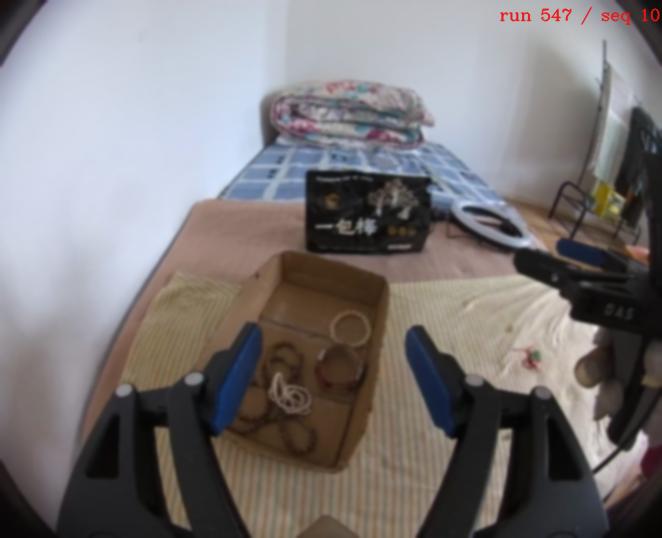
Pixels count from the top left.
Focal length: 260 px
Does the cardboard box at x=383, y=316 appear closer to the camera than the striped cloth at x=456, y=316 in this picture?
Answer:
yes
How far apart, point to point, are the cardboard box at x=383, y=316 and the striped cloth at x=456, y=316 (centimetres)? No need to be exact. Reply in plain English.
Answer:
Straight-line distance, the cardboard box at x=383, y=316 to the striped cloth at x=456, y=316: 15 centimeters.
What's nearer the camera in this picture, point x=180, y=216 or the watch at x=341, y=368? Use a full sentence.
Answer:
In the comparison between point x=180, y=216 and the watch at x=341, y=368, the closer to the camera is the watch at x=341, y=368.
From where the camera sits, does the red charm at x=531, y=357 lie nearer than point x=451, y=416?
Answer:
no
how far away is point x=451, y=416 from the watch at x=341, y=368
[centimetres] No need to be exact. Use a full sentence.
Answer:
The straight-line distance between the watch at x=341, y=368 and point x=451, y=416 is 25 centimeters.
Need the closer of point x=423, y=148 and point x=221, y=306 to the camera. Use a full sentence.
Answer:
When point x=423, y=148 and point x=221, y=306 are compared by distance to the camera, the closer is point x=221, y=306.
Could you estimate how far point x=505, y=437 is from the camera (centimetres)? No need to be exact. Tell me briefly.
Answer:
The z-distance from the camera to point x=505, y=437 is 22 centimeters.
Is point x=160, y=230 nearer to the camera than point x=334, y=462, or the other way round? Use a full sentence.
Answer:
When point x=334, y=462 and point x=160, y=230 are compared by distance to the camera, the closer is point x=334, y=462.
